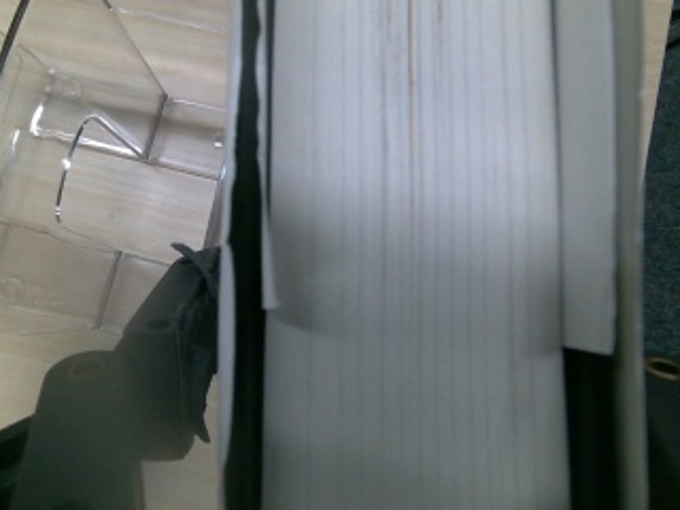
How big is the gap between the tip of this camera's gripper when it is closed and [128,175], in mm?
201

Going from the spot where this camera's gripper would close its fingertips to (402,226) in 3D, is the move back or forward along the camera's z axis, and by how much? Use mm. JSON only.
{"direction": "back", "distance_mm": 45}

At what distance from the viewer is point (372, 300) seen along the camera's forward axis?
0.07 metres

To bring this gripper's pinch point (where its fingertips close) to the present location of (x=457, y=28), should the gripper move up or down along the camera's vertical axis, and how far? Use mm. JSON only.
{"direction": "up", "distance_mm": 40}

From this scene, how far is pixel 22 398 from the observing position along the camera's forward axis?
247mm

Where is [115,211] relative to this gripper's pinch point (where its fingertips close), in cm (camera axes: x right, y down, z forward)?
(-13.0, -3.2, 14.6)

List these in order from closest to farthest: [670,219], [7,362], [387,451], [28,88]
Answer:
[387,451] < [28,88] < [7,362] < [670,219]

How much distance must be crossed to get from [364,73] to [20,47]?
0.469 feet

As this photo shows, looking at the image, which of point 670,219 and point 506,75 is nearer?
point 506,75

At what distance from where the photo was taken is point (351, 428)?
0.07 metres

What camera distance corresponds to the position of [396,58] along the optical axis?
6.9cm

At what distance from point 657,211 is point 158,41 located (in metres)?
1.03

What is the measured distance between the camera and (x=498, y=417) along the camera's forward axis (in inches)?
2.60

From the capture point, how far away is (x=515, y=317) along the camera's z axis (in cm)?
6.7

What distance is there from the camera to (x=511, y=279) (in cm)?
6.7

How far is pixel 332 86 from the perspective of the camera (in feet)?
0.23

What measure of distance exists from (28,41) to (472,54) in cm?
16.1

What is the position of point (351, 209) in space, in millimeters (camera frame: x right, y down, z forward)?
(2, -7, 67)

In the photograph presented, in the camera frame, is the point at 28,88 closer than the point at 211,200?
Yes

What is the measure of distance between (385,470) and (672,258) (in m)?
1.11

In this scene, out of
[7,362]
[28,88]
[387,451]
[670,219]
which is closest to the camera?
[387,451]

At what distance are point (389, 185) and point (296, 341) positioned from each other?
26mm

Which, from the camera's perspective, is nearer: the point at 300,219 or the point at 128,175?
the point at 300,219

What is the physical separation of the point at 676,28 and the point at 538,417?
4.189ft

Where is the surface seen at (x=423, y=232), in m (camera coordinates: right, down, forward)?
(0.012, -0.003, 0.067)

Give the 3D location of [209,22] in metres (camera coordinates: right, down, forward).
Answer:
(-0.079, -0.141, 0.272)

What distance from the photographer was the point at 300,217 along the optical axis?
0.07 meters
